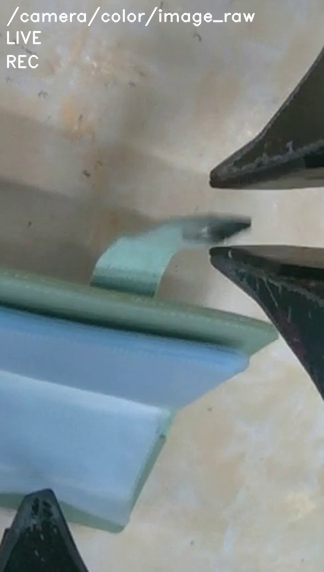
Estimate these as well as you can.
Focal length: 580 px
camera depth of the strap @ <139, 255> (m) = 0.176
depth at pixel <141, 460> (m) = 0.264
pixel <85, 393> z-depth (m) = 0.235
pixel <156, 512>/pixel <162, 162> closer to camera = pixel <162, 162>
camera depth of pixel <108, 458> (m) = 0.259
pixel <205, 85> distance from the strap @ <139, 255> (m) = 0.065
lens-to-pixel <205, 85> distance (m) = 0.191
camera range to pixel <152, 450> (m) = 0.263
